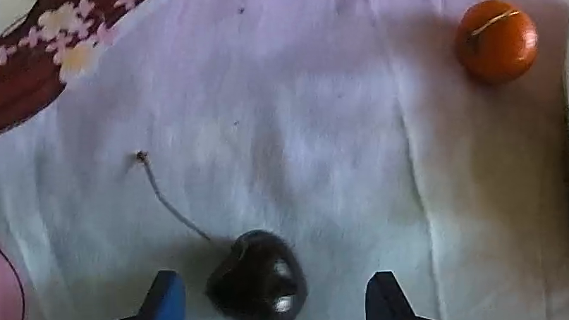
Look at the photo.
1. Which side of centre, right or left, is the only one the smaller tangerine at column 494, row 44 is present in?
Right
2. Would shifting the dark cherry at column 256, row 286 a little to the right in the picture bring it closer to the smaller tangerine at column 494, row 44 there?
Yes
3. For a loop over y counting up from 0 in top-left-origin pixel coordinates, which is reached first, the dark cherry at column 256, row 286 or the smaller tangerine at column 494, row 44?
The smaller tangerine
